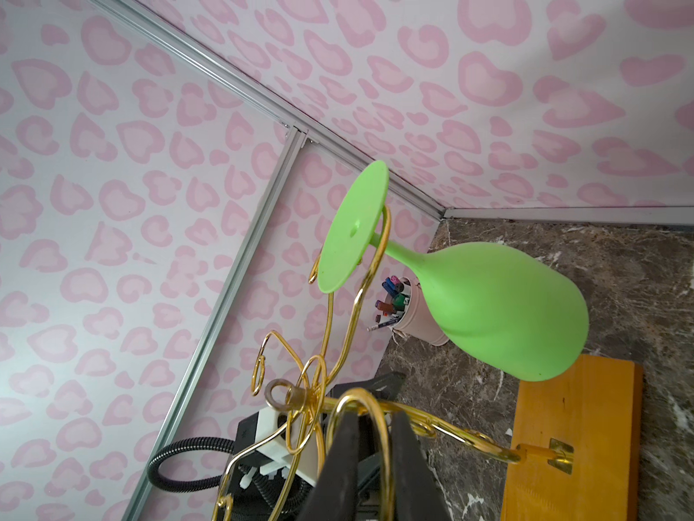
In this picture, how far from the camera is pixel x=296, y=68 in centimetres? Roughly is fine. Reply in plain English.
In this image, the depth of pixel x=296, y=68 is roughly 49 cm.
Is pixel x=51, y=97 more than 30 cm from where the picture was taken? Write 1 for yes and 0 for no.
1
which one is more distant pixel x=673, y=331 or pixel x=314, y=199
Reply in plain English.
Of pixel x=673, y=331 and pixel x=314, y=199, the more remote from the camera is pixel x=314, y=199.
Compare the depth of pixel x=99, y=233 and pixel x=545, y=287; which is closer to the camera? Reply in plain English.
Between pixel x=99, y=233 and pixel x=545, y=287, the one closer to the camera is pixel x=545, y=287.
